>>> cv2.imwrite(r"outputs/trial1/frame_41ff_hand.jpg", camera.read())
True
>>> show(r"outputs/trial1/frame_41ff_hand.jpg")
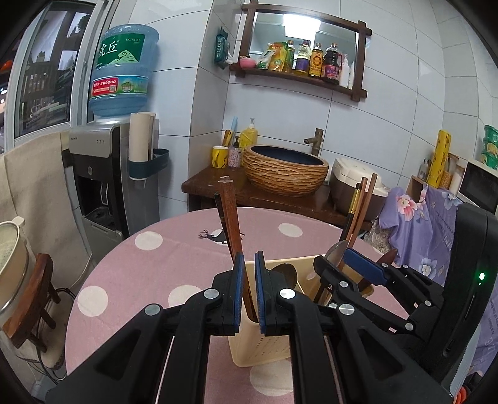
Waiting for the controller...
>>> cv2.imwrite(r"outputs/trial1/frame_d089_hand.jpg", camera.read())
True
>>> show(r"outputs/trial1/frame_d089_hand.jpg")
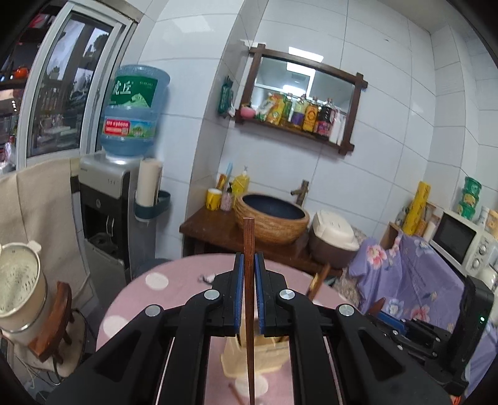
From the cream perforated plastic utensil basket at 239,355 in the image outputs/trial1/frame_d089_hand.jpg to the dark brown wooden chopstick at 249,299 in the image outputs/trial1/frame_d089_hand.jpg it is 21 centimeters.
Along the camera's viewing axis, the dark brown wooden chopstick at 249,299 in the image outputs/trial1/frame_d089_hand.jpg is 11 centimeters out.
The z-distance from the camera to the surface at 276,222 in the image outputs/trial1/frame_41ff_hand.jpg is 56 centimeters.
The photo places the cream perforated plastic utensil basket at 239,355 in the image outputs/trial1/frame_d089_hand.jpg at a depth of 23 centimeters.
